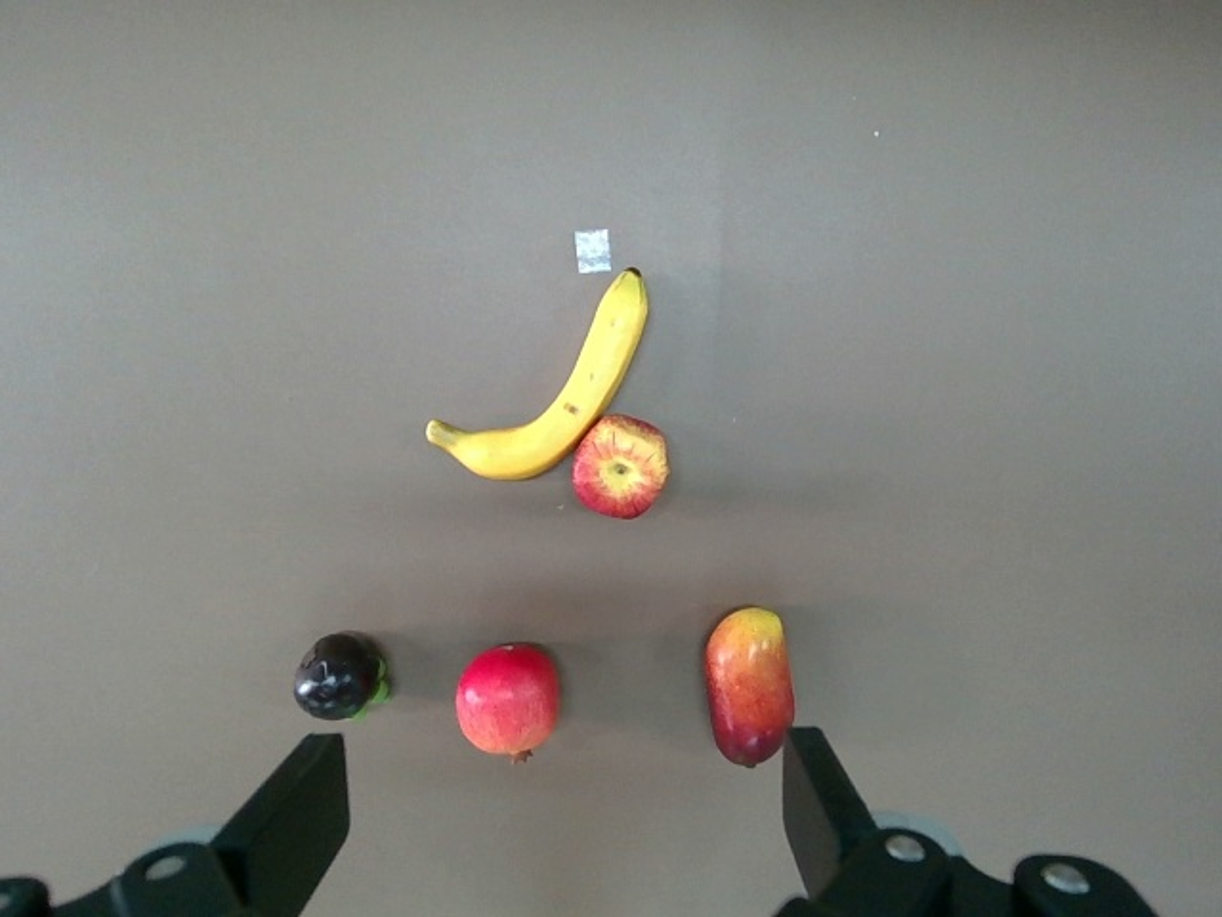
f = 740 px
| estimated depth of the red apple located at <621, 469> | 49.8 cm |
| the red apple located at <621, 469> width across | 6.3 cm |
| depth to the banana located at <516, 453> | 52.6 cm |
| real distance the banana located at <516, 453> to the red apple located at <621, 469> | 8.0 cm |
